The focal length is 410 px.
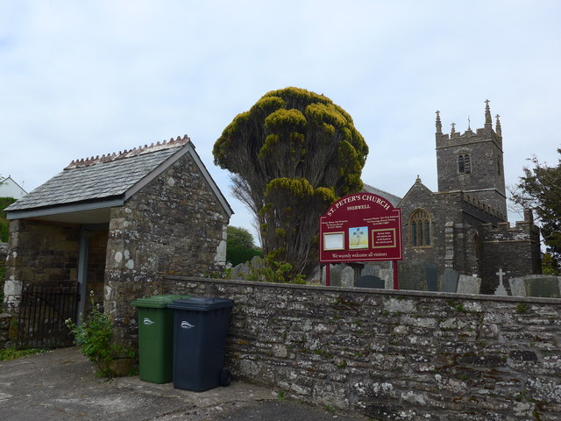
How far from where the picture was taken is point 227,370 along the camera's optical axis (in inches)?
234

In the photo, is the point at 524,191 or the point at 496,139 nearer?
the point at 524,191

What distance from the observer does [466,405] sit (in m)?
4.39

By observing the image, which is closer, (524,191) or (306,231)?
(306,231)

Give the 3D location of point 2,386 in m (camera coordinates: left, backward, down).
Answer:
(4.04, -5.95, 2.55)

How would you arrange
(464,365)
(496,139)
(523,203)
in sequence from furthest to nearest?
(496,139), (523,203), (464,365)

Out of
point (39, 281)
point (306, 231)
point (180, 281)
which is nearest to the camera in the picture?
point (180, 281)

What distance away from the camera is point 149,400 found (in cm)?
525

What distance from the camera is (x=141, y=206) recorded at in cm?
705

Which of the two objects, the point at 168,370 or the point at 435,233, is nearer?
the point at 168,370

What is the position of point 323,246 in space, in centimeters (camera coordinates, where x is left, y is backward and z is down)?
(-73, -693, 61)

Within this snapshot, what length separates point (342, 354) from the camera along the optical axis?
17.0ft

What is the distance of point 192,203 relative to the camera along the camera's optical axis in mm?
8164

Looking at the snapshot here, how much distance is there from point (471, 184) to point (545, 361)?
4350cm

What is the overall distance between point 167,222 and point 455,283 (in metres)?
5.36

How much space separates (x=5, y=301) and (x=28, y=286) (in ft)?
1.52

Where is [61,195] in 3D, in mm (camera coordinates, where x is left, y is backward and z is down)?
(4347, -8156, -305)

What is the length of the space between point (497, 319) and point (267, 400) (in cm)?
295

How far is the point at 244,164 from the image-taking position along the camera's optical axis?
19.8 m

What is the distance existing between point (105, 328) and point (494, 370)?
5.39 meters

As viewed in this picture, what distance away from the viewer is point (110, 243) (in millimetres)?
6766

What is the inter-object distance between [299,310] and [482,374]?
229 centimetres

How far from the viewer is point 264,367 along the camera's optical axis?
5.75m
